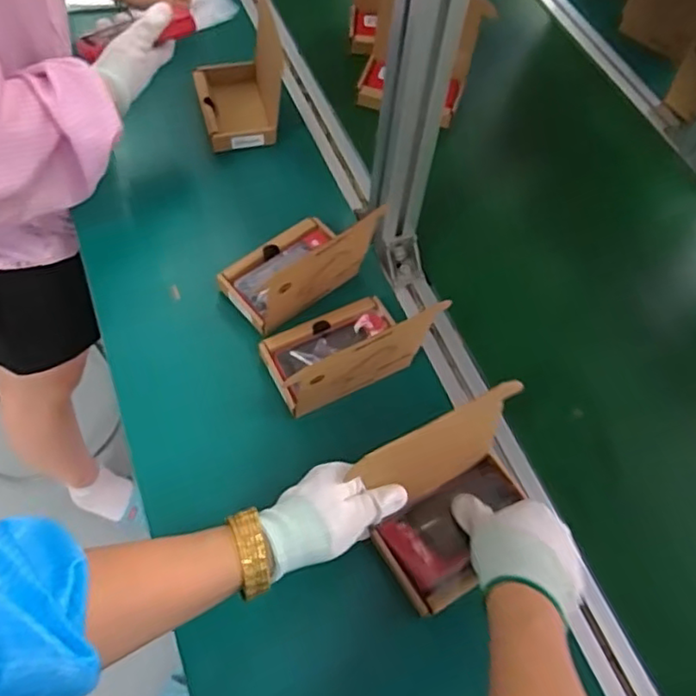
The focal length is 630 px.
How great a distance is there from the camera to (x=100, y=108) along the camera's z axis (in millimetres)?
585

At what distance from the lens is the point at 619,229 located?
103.4cm

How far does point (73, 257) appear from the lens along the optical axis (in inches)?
30.59

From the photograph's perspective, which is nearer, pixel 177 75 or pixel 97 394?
pixel 177 75

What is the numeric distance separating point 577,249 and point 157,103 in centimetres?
71.5

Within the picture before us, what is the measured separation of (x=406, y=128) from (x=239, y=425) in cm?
32.2

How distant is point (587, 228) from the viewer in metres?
1.063

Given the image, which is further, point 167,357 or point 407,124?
point 167,357

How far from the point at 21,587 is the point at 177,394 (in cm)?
31.6

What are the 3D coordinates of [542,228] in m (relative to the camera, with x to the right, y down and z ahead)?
(0.344, -0.212, 1.109)

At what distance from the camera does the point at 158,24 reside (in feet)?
2.141

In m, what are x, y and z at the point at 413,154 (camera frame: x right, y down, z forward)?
(0.061, -0.182, 0.588)

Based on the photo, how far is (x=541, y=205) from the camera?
109.2 cm

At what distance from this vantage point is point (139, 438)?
2.021 feet

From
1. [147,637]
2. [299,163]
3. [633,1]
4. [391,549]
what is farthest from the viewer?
[633,1]

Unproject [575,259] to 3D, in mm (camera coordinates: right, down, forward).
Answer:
(397, -154, 1089)

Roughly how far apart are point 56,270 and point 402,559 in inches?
21.61

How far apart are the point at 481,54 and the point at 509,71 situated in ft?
0.188

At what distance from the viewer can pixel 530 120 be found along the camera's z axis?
1074mm

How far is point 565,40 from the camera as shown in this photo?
40.36 inches

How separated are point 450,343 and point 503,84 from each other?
0.628 metres

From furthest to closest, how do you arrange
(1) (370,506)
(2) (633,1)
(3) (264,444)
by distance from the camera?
(2) (633,1) → (3) (264,444) → (1) (370,506)

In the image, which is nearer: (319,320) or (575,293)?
(319,320)
